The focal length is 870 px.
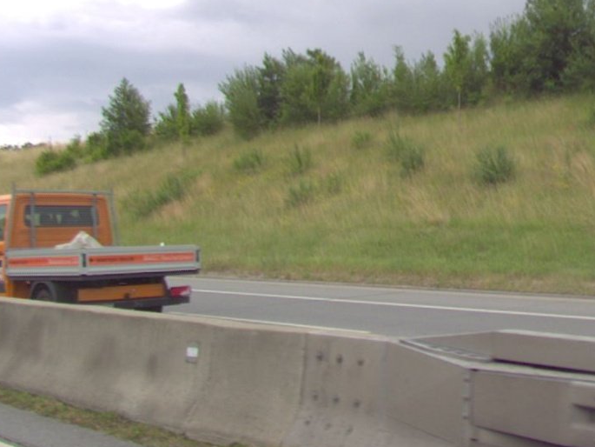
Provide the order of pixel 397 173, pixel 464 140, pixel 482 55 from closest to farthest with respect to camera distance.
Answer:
pixel 397 173 < pixel 464 140 < pixel 482 55

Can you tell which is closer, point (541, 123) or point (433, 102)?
point (541, 123)

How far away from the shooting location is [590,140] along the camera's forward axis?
31.5 meters

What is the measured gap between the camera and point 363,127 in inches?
1930

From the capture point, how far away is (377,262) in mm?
27933

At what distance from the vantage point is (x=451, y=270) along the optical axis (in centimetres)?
2471

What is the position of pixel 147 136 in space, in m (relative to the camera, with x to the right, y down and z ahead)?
(-10.32, -6.00, 65.69)

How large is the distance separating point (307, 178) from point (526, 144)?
1139 centimetres

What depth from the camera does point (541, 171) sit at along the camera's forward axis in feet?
97.3

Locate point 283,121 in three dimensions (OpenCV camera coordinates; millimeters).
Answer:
(-769, -6693, 60023)

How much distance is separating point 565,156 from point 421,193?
565 cm

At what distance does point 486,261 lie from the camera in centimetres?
2468

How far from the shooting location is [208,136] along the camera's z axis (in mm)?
63339

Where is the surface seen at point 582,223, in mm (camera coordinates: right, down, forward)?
(8150, 10, 24022)

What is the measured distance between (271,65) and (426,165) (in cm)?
2570

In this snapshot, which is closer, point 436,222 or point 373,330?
point 373,330

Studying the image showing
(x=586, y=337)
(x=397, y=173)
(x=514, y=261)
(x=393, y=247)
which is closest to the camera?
(x=586, y=337)

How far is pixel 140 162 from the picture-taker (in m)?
63.2

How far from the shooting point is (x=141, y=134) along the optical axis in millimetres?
67307

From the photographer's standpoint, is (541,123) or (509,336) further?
(541,123)

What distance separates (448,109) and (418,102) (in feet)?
5.53

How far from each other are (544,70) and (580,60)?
9.52 feet

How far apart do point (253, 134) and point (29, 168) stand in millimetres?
28775
